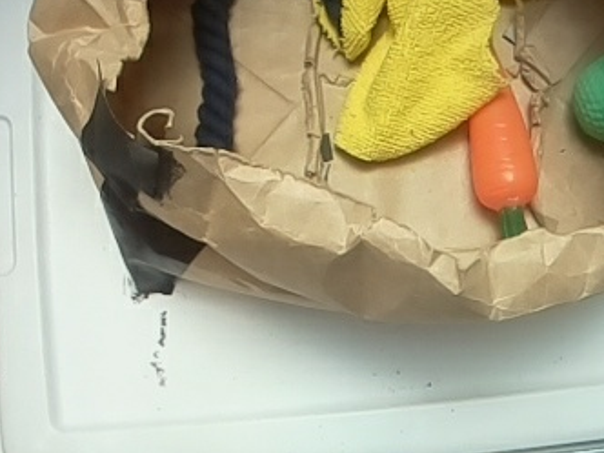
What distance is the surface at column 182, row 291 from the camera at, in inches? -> 11.7 inches
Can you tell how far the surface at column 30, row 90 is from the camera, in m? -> 0.328 metres
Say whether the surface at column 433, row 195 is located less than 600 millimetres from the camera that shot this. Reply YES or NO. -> YES
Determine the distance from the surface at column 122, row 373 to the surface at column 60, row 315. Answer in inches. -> 1.7 inches
